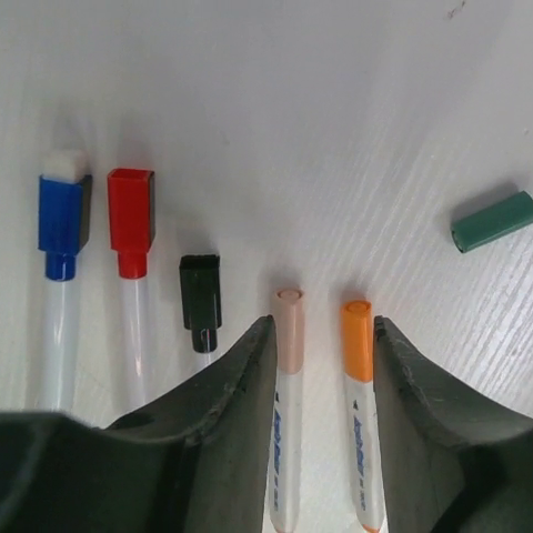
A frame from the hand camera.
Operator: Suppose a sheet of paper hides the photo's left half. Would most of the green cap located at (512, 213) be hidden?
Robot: no
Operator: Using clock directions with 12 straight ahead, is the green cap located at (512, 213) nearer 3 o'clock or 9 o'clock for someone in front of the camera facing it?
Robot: 9 o'clock
